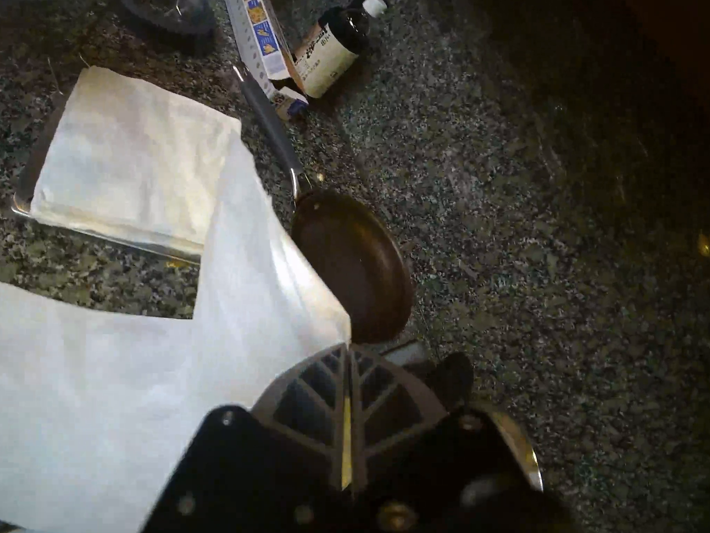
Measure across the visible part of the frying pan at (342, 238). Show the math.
Physical span: about 38.3 cm
Opposite edges: (242, 69), (399, 333)
Span in pixels = sqrt((399 - 242)^2 + (333 - 69)^2) = 307 px
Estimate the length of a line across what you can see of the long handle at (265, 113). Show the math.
Physical span: about 15.5 cm
Opposite edges: (242, 66), (298, 180)
Span in pixels = sqrt((298 - 242)^2 + (180 - 66)^2) = 127 px
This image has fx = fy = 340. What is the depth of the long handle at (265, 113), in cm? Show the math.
Distance = focal length * physical span / span in pixels = 340 * 15.5 / 127 = 41.5 cm
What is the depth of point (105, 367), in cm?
23.8
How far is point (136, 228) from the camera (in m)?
0.265
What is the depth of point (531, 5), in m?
0.387
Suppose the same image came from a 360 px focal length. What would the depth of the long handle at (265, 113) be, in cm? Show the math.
Distance = focal length * physical span / span in pixels = 360 * 15.5 / 127 = 43.9 cm
